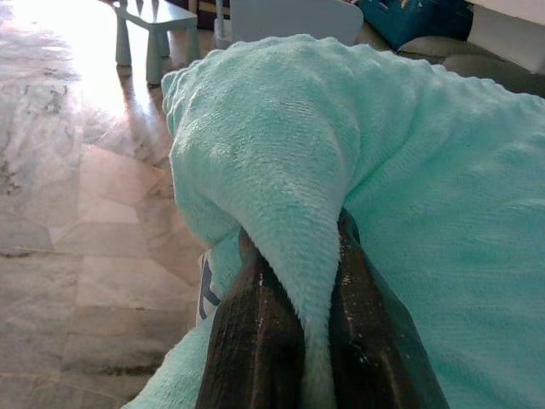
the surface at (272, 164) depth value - 76 millimeters
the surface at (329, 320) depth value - 61 millimeters
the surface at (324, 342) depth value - 60 millimeters
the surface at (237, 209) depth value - 76 millimeters
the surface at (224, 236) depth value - 105 millimeters
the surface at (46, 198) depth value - 968 millimeters
